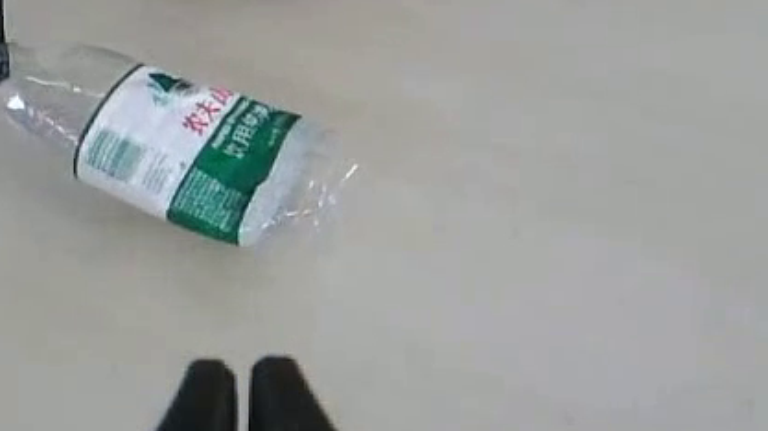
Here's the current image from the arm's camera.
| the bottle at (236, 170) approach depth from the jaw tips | 11.6 inches |
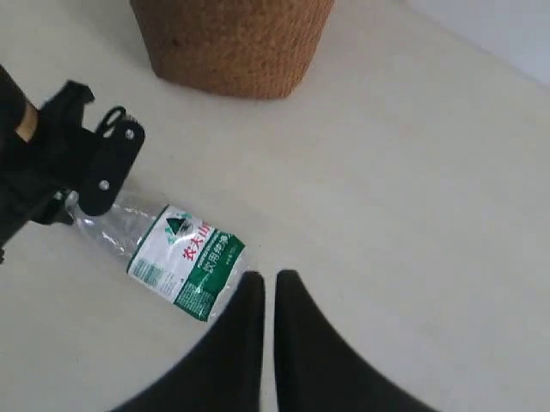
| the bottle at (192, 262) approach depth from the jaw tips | 9.5 inches |
